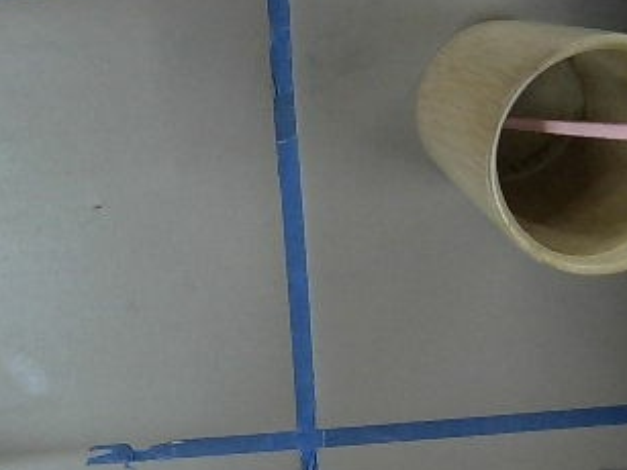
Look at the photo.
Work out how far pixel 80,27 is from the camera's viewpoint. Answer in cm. 42.5 cm
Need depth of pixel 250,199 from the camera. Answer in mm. 455 mm
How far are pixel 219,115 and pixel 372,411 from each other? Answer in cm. 17.0 cm
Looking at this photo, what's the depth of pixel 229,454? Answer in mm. 492 mm
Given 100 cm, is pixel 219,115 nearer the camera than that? yes
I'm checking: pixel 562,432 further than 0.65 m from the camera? no
